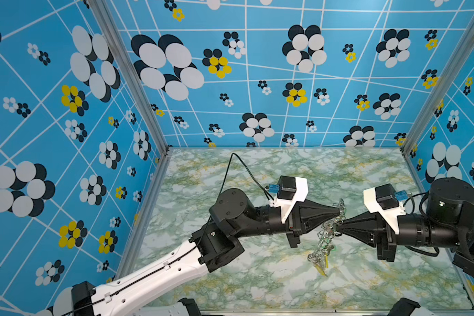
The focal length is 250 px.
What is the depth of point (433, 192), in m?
0.394
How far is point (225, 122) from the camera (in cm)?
115.6
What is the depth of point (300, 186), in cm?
41.5
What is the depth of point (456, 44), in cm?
87.7
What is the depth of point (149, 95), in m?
1.036
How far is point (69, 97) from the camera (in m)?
0.692
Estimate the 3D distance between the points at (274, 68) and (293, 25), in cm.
16.6
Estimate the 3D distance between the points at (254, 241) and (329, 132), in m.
0.615
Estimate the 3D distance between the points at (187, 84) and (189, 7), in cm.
27.5
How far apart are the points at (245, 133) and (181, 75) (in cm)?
37.2
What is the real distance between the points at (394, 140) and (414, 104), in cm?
20.4
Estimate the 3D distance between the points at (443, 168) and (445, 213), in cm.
74.6
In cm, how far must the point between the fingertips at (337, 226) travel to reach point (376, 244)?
8.0
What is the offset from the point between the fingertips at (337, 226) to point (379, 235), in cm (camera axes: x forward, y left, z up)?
-4.9, -6.3, -0.5
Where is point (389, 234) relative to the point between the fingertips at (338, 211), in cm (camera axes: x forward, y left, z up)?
-4.1, -7.8, -3.4
